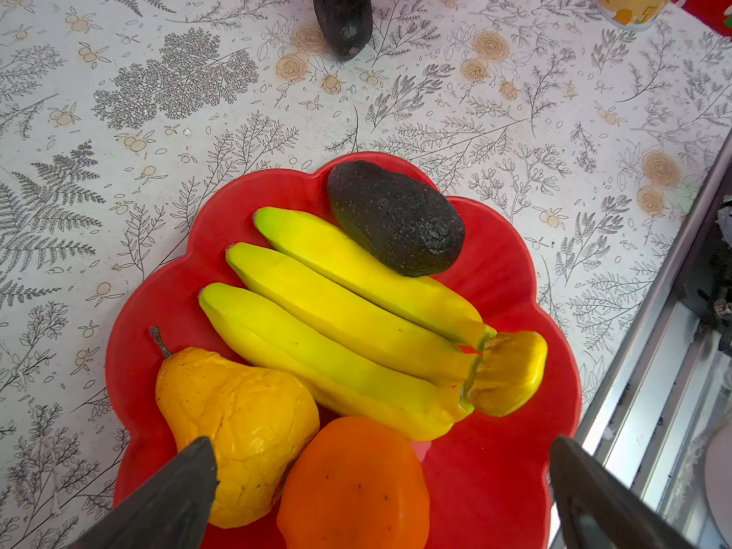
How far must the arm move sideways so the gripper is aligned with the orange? Left 15 mm.
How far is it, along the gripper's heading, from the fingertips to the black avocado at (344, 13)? 267 mm.
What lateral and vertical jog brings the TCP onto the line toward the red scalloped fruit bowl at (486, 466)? Right 55 mm; down 105 mm.
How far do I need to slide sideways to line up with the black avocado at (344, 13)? Left 38 mm.
